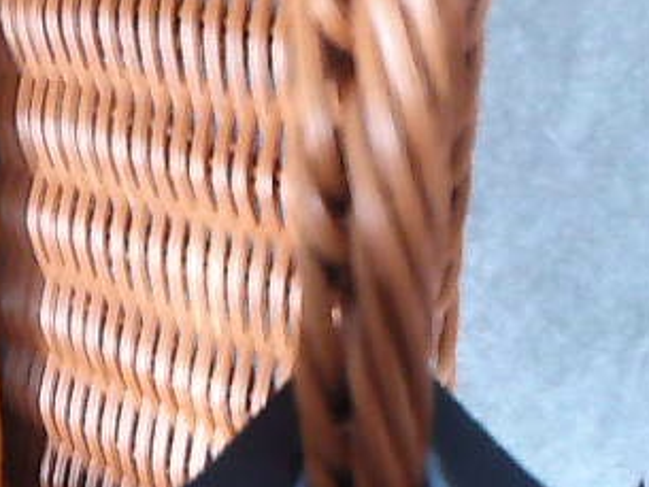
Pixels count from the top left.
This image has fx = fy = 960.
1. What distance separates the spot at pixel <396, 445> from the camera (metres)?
0.099 meters
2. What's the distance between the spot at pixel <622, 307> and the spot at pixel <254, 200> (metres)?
0.151 meters
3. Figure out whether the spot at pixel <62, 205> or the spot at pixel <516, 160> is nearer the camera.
the spot at pixel <62, 205>
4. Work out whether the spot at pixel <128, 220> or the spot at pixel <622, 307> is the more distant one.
the spot at pixel <622, 307>
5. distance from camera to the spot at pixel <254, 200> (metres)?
0.166 meters
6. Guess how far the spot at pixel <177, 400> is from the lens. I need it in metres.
0.185 meters
